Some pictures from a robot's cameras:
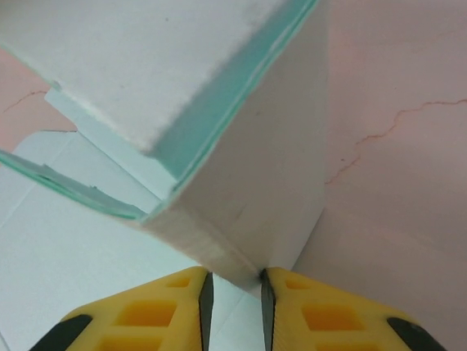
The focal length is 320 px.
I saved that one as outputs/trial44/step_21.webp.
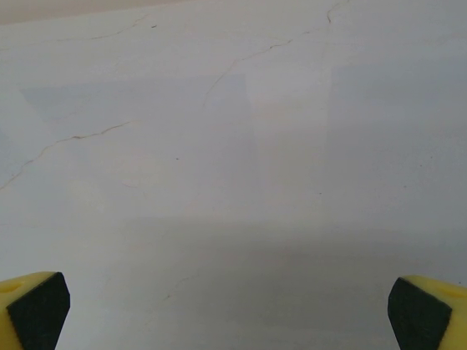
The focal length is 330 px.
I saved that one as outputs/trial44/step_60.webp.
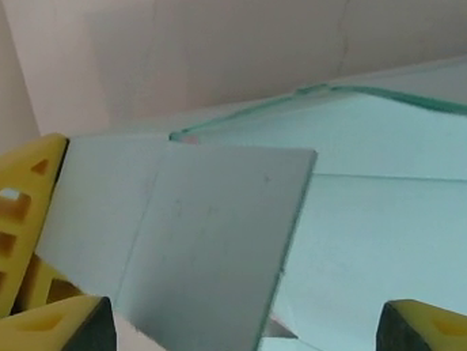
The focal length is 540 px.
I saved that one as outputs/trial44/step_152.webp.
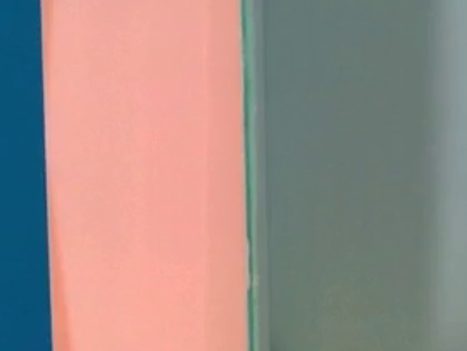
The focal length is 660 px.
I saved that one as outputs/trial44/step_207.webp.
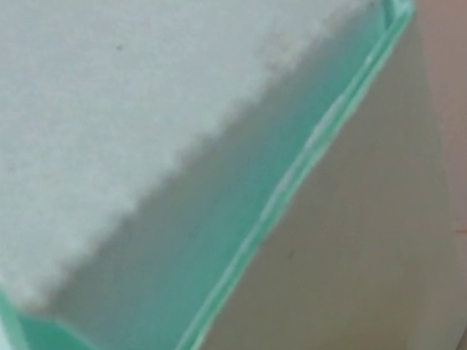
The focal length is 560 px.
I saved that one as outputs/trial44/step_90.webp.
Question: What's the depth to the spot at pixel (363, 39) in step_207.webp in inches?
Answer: 4.5

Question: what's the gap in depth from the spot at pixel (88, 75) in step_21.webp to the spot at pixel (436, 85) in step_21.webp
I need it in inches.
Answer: 3.3

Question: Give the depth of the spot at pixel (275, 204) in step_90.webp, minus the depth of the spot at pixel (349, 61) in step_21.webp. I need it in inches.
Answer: -4.0

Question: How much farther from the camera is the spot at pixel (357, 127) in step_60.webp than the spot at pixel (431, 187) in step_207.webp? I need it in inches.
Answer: 4.1

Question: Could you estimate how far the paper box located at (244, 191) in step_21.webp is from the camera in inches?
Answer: 2.5

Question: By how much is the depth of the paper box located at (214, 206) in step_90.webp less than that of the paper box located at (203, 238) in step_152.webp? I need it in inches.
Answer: 1.8

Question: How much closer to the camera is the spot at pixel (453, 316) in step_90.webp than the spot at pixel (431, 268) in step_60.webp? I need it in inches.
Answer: 2.0

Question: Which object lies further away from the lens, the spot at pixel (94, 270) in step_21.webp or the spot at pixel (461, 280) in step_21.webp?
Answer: spot at pixel (94, 270) in step_21.webp

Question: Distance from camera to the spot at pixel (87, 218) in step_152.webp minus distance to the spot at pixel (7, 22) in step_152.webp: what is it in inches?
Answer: -22.5

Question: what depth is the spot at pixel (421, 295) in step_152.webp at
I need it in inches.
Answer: 8.7

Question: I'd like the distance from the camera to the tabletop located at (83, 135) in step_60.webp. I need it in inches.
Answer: 10.4

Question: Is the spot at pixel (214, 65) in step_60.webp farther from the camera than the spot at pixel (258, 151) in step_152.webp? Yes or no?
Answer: Yes.

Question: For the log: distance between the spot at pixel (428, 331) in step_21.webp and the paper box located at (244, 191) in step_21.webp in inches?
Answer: 3.7

